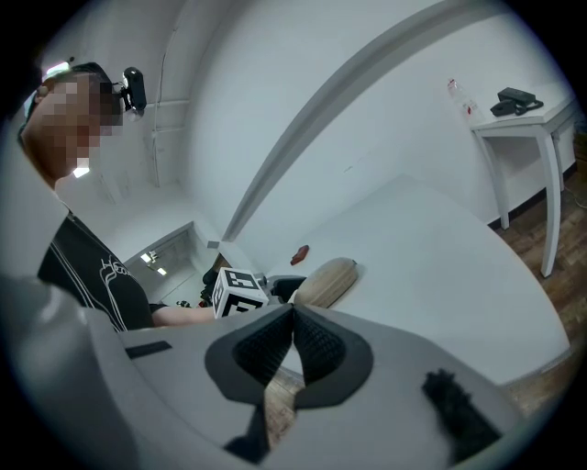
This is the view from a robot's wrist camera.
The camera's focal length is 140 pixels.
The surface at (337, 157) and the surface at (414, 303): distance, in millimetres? Roughly 959 millimetres
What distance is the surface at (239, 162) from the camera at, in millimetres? Roughly 1129 millimetres
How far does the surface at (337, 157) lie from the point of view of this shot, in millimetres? Roughly 861 millimetres
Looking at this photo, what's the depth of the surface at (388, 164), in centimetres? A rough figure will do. Roughly 72 centimetres
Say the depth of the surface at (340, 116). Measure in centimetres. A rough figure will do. Roughly 71 centimetres
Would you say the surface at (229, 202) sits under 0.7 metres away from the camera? No
